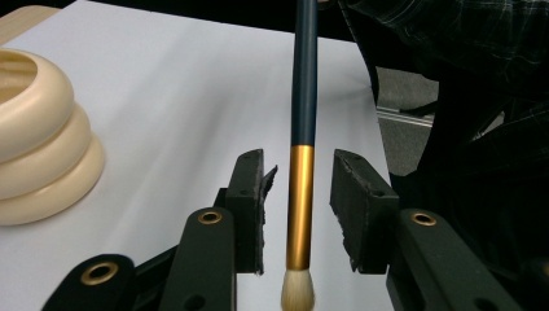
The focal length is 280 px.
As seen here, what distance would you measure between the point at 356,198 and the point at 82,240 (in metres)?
0.22

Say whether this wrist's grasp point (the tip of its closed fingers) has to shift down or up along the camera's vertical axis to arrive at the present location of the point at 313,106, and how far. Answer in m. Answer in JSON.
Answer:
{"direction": "up", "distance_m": 0.025}

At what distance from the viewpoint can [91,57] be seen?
37.7 cm

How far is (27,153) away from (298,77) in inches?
7.44

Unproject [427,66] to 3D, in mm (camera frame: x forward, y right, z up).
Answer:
(383, 210, 122)

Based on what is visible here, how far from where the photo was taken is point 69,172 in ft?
0.70

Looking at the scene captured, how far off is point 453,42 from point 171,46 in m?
0.36

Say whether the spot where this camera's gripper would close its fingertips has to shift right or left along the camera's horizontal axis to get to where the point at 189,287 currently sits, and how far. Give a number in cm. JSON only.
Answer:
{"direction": "left", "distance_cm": 2.5}

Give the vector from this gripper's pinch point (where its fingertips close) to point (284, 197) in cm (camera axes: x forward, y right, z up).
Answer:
(14.8, -0.1, -3.1)

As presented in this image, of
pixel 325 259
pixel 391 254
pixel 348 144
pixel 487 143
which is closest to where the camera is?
pixel 391 254

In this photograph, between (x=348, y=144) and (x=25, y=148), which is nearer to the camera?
(x=25, y=148)

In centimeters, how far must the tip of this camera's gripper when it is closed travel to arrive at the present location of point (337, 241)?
14.8

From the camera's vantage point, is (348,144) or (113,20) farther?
(113,20)

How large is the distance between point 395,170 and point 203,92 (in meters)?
1.07

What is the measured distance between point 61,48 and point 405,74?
5.931 ft

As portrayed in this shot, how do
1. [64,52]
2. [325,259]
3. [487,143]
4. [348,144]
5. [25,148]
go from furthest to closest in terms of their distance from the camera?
[64,52], [487,143], [348,144], [325,259], [25,148]

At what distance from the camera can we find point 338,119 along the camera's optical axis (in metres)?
0.34

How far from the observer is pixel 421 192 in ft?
1.29

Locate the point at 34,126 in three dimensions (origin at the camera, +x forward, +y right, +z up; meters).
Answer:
(0.175, -0.151, 0.018)

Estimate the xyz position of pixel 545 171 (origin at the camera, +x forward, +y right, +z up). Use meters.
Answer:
(0.285, 0.276, -0.016)

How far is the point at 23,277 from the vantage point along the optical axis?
19.5cm

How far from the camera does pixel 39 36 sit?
39.6 centimetres

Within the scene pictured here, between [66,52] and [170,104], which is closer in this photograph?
[170,104]

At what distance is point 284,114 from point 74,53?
0.983ft

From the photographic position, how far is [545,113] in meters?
0.29

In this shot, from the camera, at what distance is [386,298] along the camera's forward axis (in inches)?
8.33

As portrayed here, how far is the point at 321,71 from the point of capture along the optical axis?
41.0 cm
